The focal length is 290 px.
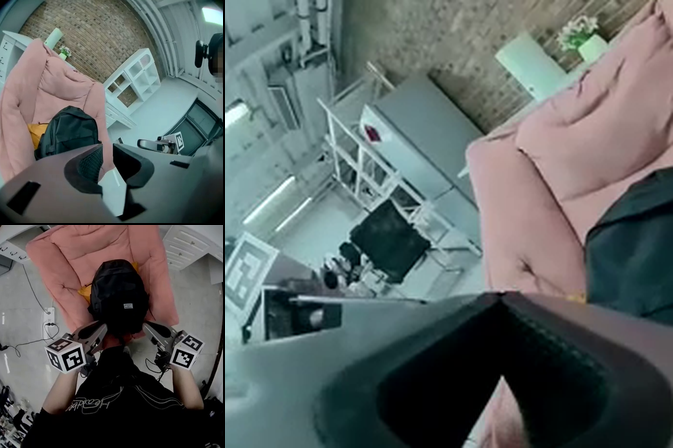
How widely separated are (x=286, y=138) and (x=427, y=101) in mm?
2993

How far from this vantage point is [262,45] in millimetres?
2083

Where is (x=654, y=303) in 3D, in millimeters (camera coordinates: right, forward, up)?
(226, 289, -102)

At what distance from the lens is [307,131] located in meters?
4.14

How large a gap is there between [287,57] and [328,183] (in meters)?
2.38

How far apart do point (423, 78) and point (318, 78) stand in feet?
5.90

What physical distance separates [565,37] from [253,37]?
8.562ft

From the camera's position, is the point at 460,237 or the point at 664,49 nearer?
the point at 664,49

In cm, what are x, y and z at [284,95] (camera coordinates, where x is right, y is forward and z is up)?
(-187.2, 288.0, 130.4)

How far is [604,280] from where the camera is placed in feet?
1.13

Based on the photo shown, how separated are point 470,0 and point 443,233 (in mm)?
2190

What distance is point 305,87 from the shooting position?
10.124 ft

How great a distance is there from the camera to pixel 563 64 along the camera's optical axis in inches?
51.58

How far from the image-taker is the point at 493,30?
1418 mm

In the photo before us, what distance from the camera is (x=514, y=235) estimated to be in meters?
0.56

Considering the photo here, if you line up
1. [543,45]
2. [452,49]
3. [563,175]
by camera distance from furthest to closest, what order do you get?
[452,49]
[543,45]
[563,175]

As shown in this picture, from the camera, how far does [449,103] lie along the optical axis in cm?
213.8

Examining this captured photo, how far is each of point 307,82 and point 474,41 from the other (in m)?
2.35

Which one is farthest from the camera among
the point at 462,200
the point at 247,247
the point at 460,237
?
the point at 460,237

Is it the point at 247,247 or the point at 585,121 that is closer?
the point at 247,247

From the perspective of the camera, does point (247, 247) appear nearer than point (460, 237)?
Yes

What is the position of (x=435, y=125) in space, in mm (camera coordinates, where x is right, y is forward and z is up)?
(-113, 2071, 717)

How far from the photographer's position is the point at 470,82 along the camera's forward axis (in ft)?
6.30
